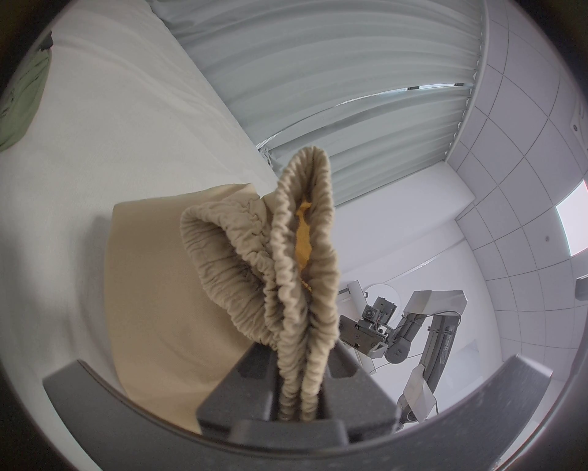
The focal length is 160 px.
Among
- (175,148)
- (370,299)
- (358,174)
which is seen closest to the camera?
(175,148)

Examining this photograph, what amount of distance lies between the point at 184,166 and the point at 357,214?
83.67 inches

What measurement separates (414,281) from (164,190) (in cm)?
307.9

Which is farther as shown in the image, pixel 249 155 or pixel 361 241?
pixel 361 241

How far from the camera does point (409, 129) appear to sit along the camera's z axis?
1223mm

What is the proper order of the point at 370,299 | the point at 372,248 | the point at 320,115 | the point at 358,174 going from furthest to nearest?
1. the point at 370,299
2. the point at 372,248
3. the point at 358,174
4. the point at 320,115

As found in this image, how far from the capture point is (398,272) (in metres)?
2.301

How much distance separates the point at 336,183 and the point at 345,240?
783mm

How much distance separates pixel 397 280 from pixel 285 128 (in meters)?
2.646

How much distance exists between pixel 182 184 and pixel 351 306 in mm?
2606

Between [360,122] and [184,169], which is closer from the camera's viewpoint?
[184,169]

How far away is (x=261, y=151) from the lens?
1172 millimetres

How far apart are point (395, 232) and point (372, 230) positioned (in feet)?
1.087

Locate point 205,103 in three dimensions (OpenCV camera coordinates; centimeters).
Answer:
(-34.5, -51.3, 45.4)

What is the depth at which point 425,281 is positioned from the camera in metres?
2.123

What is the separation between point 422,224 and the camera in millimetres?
1814

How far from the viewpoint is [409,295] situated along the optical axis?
215.2cm

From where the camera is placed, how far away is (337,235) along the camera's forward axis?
2085 millimetres

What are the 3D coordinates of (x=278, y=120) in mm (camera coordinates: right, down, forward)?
(-111, -824, 983)

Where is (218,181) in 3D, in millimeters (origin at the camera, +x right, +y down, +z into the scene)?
(-193, -138, 371)

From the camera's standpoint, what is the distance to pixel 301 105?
91.7cm

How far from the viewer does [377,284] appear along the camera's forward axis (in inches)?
92.66

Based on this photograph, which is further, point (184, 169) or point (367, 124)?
point (367, 124)
